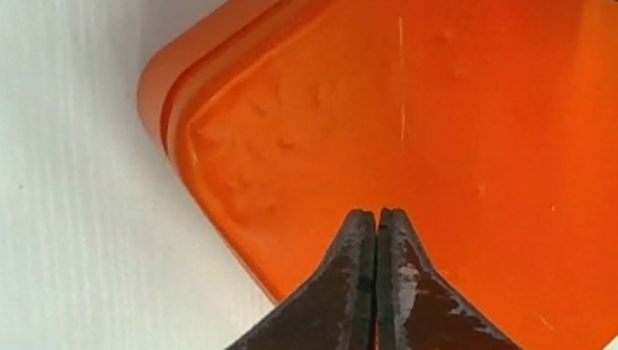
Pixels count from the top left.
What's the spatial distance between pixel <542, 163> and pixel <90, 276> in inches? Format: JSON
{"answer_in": 6.5}
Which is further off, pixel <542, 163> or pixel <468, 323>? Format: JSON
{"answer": "pixel <542, 163>"}
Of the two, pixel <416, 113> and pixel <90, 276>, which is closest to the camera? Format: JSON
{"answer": "pixel <416, 113>"}
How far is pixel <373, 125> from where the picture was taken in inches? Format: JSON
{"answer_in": 8.9}
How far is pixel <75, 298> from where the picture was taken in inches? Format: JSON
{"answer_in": 11.0}
